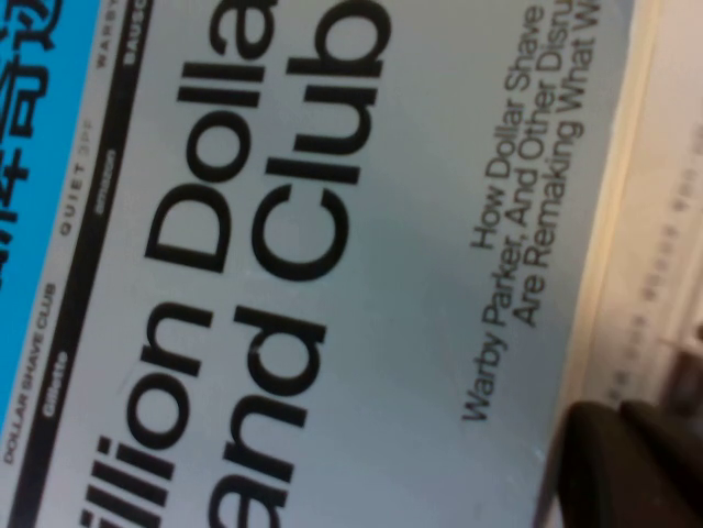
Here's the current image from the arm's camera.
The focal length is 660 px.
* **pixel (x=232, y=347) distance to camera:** 134 millimeters.
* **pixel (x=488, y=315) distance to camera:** 113 millimeters.
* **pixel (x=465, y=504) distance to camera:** 113 millimeters.
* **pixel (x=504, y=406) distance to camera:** 111 millimeters.
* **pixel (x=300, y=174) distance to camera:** 131 millimeters.
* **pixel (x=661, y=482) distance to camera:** 89 millimeters.
